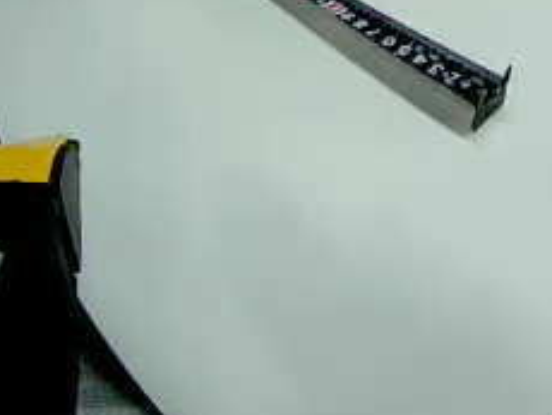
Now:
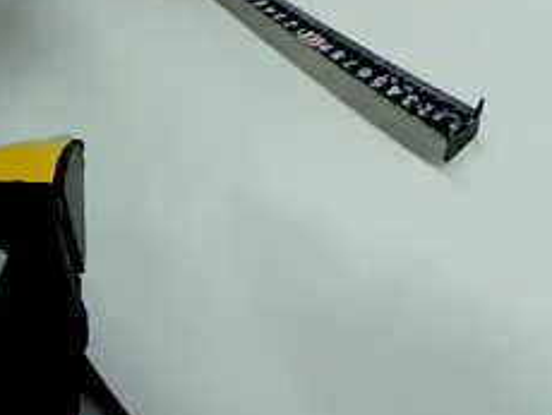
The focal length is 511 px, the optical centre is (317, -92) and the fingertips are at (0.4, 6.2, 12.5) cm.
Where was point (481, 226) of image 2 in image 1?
[507, 197]
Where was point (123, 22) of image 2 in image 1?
out of view
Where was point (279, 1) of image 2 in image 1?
out of view
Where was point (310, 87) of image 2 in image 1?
[332, 57]
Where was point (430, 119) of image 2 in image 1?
[457, 87]
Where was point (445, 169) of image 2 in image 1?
[472, 138]
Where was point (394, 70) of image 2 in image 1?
[419, 38]
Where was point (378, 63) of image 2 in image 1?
[402, 31]
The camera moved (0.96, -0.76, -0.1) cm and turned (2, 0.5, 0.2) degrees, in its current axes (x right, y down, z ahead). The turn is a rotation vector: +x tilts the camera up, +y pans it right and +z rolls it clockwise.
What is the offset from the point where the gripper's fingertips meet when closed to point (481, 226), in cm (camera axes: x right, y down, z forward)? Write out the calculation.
Same point in image 1: (507, 197)
Lens distortion: too large to triangulate
Estimated depth ≈ 17.1 cm
Right of the camera ≈ 6.7 cm
Down from the camera ≈ 13.0 cm
Offset = (right, down, depth) - fingertips = (6.7, 13.0, 17.1) - (0.4, 6.2, 12.5) = (6.3, 6.8, 4.6) cm
Between the fingers? no
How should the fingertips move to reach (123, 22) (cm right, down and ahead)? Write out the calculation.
Same point in image 1: out of view, so can't triangulate
Estimated depth ≈ 32.0 cm
Right of the camera ≈ -13.0 cm
Down from the camera ≈ 7.7 cm
Offset = (right, down, depth) - fingertips = (-13.0, 7.7, 32.0) - (0.4, 6.2, 12.5) = (-13.4, 1.5, 19.5) cm
Between the fingers? no
